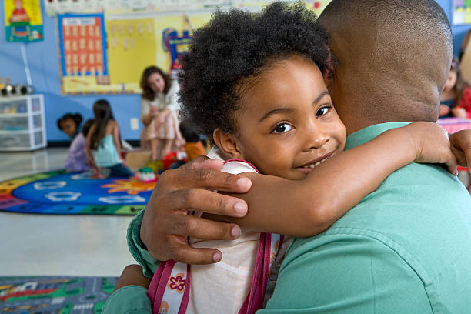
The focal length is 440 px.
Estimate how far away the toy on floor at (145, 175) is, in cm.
452.3
